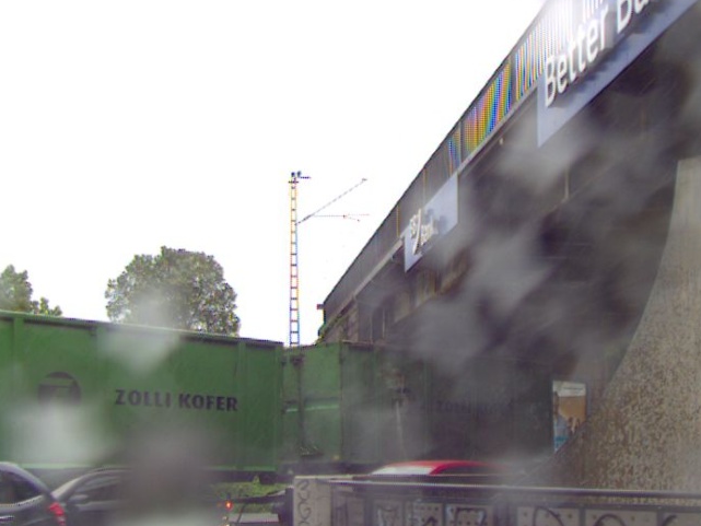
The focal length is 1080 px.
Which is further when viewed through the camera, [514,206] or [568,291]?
[568,291]

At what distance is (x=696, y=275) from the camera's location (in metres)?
11.1

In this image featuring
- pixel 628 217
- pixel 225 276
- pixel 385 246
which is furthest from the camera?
pixel 225 276

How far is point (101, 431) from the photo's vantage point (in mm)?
17917

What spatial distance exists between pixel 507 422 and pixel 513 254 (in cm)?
381

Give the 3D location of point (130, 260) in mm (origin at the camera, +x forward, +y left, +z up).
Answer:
(74073, 15153, 128)

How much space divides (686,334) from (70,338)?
411 inches

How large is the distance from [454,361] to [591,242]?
4.70 meters

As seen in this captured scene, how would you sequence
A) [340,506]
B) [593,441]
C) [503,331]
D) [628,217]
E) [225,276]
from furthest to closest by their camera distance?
1. [225,276]
2. [503,331]
3. [628,217]
4. [593,441]
5. [340,506]

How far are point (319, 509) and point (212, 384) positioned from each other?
880cm

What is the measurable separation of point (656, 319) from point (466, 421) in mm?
13257

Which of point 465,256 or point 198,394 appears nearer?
point 198,394

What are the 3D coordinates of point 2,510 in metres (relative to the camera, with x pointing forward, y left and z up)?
(10.19, 3.41, -2.31)

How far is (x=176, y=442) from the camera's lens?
1893 cm

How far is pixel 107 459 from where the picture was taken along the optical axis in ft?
58.7

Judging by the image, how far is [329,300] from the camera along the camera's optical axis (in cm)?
3897

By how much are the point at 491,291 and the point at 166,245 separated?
45.9 metres

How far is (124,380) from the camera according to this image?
18374 millimetres

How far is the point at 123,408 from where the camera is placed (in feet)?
59.8

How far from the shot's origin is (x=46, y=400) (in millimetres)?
17332

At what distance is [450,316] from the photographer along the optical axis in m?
34.0

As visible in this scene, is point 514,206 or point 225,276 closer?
point 514,206

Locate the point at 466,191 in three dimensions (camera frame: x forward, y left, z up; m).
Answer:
(20.01, -2.07, 1.20)
